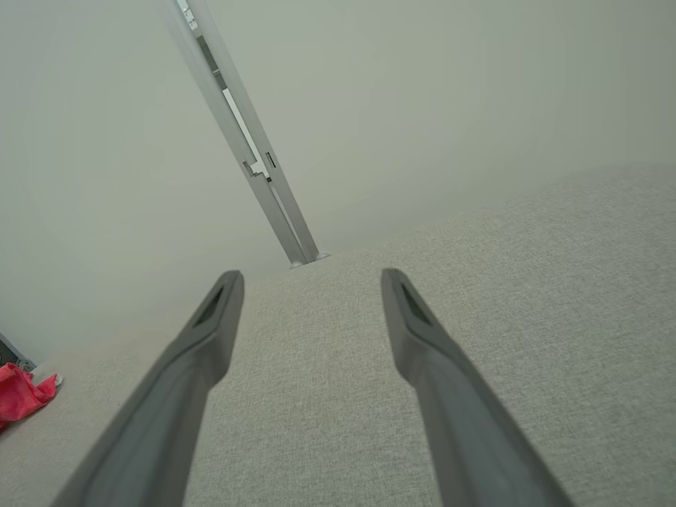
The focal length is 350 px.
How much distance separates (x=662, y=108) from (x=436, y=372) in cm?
89.1

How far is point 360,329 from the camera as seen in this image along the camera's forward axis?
33.4 cm

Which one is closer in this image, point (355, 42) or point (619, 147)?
point (355, 42)

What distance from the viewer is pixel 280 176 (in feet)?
2.431

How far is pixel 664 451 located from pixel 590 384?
4.7 centimetres

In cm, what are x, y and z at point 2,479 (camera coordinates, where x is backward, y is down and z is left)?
(-33.1, 25.0, 36.8)

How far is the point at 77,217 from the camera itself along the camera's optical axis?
78.0 centimetres

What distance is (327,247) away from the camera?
81.9 centimetres

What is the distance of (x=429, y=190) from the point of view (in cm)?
75.7

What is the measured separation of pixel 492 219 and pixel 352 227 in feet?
1.288

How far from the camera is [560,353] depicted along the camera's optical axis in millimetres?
249

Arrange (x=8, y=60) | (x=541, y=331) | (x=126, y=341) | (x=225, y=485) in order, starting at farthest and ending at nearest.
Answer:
(x=8, y=60) > (x=126, y=341) > (x=541, y=331) > (x=225, y=485)

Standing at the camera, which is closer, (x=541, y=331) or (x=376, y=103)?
(x=541, y=331)

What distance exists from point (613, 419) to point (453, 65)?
622mm

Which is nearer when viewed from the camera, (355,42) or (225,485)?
(225,485)

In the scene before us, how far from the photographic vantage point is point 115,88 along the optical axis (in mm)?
653

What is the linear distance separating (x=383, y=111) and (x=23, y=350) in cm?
126.6

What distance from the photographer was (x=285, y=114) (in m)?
0.683

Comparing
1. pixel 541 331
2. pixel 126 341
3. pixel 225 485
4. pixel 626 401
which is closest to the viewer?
pixel 626 401

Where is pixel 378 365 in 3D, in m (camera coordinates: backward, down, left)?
(-0.289, 0.091, -0.033)

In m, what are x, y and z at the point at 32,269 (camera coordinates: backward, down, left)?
(-0.848, 0.044, 0.828)

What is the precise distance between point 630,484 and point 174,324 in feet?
1.634

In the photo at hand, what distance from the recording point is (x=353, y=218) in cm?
78.7
